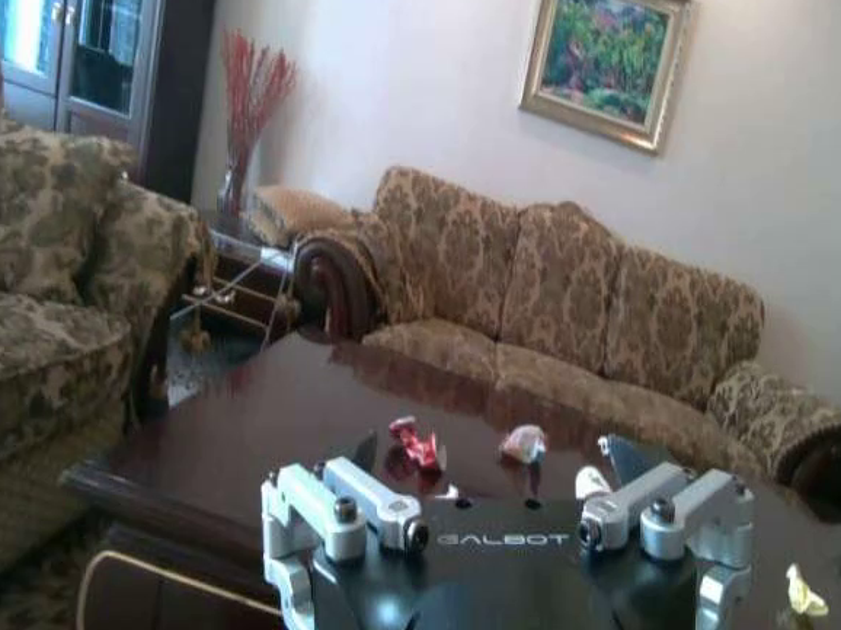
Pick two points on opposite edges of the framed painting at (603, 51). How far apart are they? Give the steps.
Real span ≈ 79.4 cm
Opposite edges: (536, 36), (678, 68)
Apparent span = √((678 - 536)² + (68 - 36)²) = 146 px
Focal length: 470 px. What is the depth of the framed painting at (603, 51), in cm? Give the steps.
Distance from the camera = focal length · real span / apparent span = 470 · 79.4 / 146 = 255.6 cm
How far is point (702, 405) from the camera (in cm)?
236.5
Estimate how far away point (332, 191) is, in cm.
277.9
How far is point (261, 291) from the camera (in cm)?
197.6
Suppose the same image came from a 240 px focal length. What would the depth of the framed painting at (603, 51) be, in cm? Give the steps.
Distance from the camera = focal length · real span / apparent span = 240 · 79.4 / 146 = 130.5 cm
